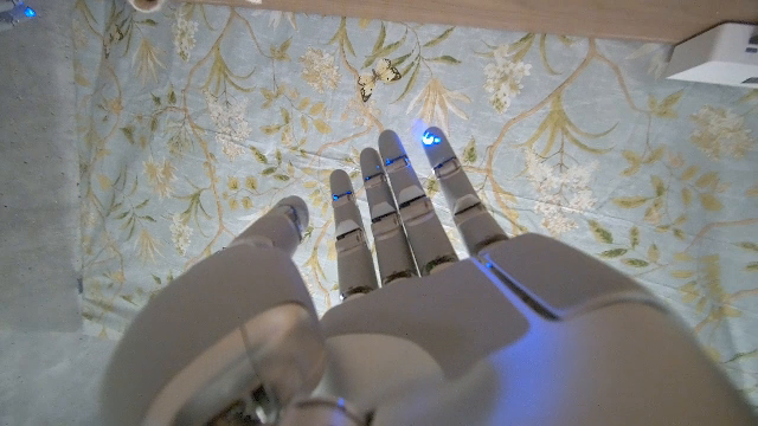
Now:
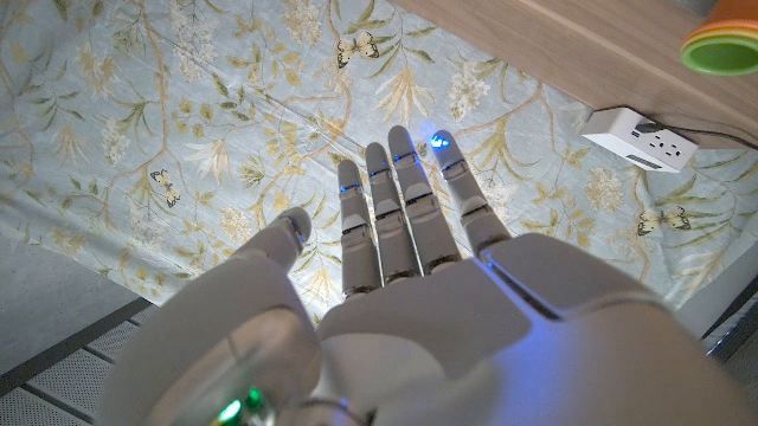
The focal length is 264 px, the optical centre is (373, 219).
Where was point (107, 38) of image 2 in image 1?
[163, 146]
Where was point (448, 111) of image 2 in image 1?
[489, 106]
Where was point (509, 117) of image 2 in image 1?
[564, 89]
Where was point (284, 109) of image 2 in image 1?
[320, 158]
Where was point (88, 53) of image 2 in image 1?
[151, 164]
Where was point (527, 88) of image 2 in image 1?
[577, 50]
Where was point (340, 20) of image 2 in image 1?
[355, 57]
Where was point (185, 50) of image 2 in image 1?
[224, 134]
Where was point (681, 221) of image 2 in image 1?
out of view
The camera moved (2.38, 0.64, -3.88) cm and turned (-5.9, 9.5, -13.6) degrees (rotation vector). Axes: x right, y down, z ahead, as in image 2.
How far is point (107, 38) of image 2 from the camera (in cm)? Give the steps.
Same point in image 1: (163, 146)
Lens distortion: small, but non-square pixels can throw off triangulation
Estimated depth ≈ 57.4 cm
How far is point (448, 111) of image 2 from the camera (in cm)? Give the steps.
Same point in image 1: (489, 106)
Lens distortion: small, but non-square pixels can throw off triangulation
Estimated depth ≈ 52.6 cm
